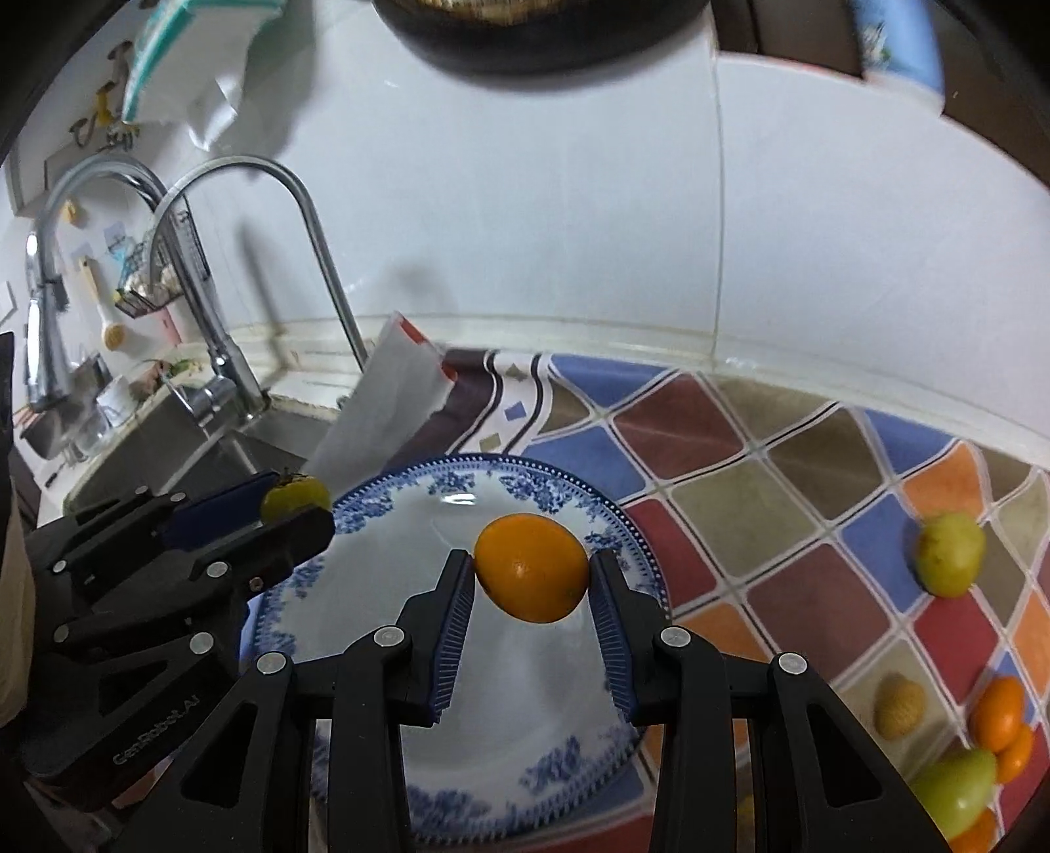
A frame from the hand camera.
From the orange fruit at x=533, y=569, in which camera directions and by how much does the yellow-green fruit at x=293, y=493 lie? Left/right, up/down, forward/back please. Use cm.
left: 9.0 cm, up: 1.8 cm, forward: 2.1 cm

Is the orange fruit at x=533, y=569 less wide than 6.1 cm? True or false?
true

